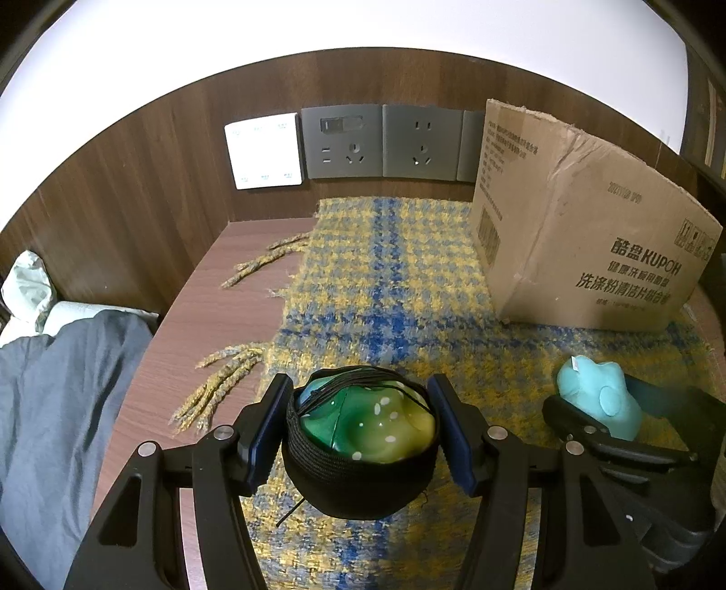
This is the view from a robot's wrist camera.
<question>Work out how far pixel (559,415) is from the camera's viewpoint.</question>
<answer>11.8cm.</answer>
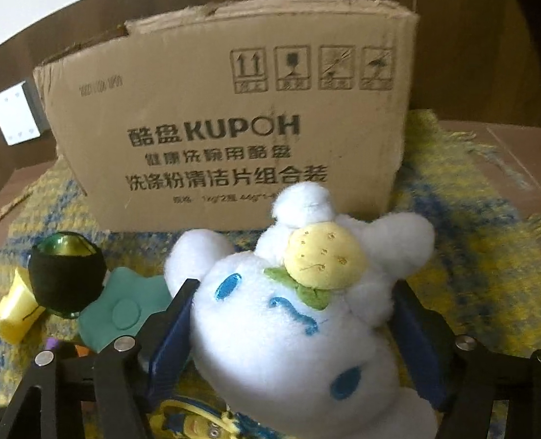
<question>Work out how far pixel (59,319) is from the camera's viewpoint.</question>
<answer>18.1cm.</answer>
